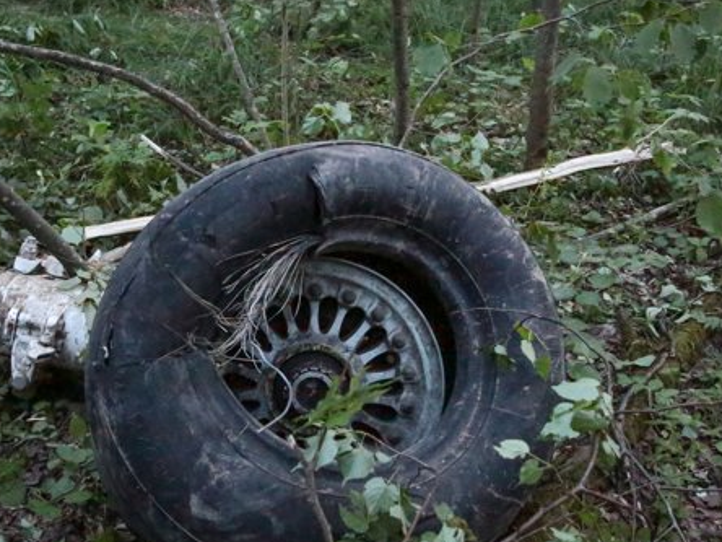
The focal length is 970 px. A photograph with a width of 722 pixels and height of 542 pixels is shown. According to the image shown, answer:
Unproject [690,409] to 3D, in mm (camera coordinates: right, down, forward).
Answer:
(1117, 470, 3364)

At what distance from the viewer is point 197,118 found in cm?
399

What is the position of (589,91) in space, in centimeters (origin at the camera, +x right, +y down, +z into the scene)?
(66, -52, 284)

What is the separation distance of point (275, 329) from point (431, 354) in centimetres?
45

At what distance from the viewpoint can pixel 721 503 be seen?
3.03m

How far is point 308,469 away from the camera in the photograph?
6.79 ft

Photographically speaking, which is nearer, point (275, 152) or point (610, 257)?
point (275, 152)

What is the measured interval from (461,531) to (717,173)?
2486mm

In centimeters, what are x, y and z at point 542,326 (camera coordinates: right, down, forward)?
(49, 15, 268)

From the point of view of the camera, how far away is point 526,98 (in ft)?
20.2

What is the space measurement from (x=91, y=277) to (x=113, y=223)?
0.91 meters

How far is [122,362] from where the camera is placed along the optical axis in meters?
2.41

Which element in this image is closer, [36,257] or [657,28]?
[657,28]

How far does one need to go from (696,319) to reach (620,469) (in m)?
0.94

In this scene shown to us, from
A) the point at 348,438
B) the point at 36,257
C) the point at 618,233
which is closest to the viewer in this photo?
the point at 348,438

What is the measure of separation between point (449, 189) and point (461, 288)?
281 mm

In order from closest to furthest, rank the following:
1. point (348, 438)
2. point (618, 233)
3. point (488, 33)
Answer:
point (348, 438) → point (618, 233) → point (488, 33)

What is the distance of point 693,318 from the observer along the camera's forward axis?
3.70 meters

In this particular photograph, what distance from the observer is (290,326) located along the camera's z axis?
2.74 meters

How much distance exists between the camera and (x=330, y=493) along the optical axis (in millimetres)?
2409

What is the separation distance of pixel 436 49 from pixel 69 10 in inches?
184

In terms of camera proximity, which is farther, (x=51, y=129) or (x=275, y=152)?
(x=51, y=129)

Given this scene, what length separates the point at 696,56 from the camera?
286 cm
